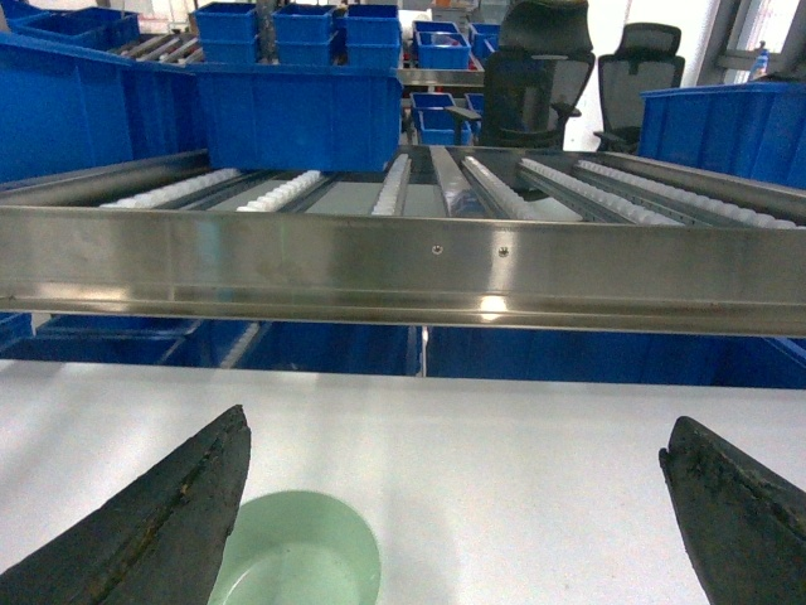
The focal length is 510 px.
Where does the green bowl @ (x=297, y=555) sit relative to the end effector, in its frame, along all three axes?
A) 9.4 cm left / 25.3 cm up / 14.1 cm forward
B) 9.4 cm left / 25.3 cm down / 14.1 cm forward
C) 9.4 cm right / 25.3 cm up / 14.1 cm forward
D) 9.4 cm right / 25.3 cm down / 14.1 cm forward
B) 9.4 cm left / 25.3 cm down / 14.1 cm forward
